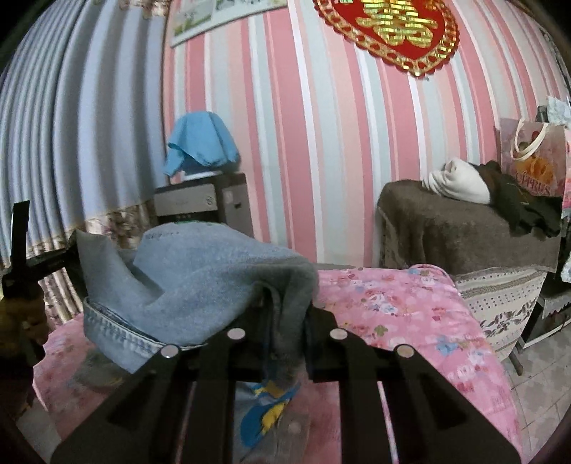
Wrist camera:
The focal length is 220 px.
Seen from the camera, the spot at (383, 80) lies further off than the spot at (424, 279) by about 11.5 inches.
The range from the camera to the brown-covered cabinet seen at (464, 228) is 18.3 inches.
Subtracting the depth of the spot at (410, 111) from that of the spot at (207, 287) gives -27.3 inches.
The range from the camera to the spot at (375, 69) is 30.0 inches.
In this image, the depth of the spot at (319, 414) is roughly 8.5 inches.
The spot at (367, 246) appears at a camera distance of 41.7 inches.
